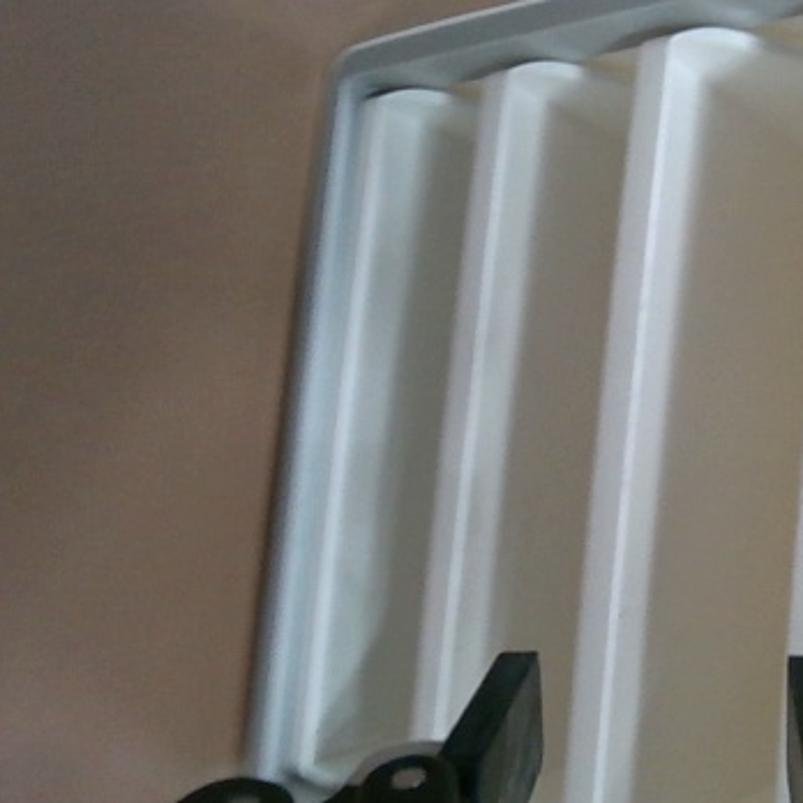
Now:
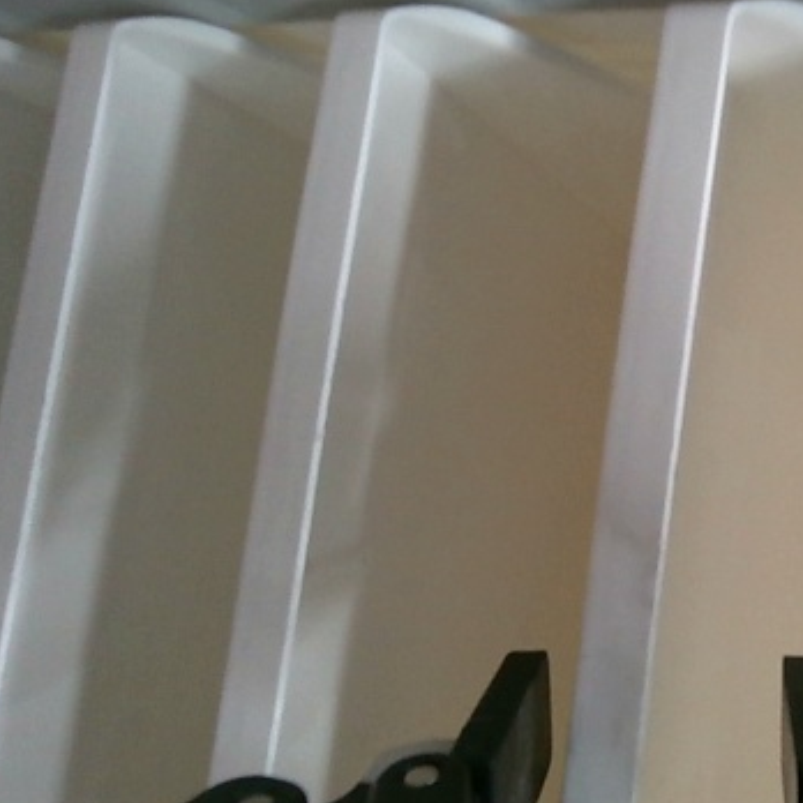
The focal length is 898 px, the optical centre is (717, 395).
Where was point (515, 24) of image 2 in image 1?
[754, 31]
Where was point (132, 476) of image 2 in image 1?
[529, 358]
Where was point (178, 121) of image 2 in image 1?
[545, 128]
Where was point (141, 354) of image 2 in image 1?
[531, 280]
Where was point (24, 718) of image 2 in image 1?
[480, 505]
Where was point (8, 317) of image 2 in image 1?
[445, 272]
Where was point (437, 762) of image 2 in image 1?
on the gripper
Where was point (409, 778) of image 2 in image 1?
on the gripper
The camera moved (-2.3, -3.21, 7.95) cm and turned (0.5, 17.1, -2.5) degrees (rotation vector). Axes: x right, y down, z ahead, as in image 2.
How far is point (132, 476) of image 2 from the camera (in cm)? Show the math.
Match in image 1: (529, 358)
Lens distortion: small
Without the rotation = (529, 358) rotated by (-0.5, -17.1, 2.5) degrees = (223, 347)
Disparity in y = 347 − 476 = -129 px
Pixels from centre = 347 − 395 = -48 px
Depth = (focal length × move down − pixels from centre × move ahead) ÷ disparity = (898 × (-3.21) − (-48) × 7.95) ÷ (-129) = (-2882.58 − (-381.6)) ÷ (-129) = -2500.98 ÷ (-129) = 19.4 cm
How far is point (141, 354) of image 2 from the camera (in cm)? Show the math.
Match in image 1: (531, 280)
Lens distortion: small
Without the rotation = (531, 280) rotated by (-0.5, -17.1, 2.5) degrees = (230, 260)
Disparity in y = 260 − 354 = -94 px
Pixels from centre = 260 − 395 = -135 px
Depth = (focal length × move down − pixels from centre × move ahead) ÷ disparity = (898 × (-3.21) − (-135) × 7.95) ÷ (-94) = (-2882.58 − (-1073.25)) ÷ (-94) = -1809.33 ÷ (-94) = 19.2 cm
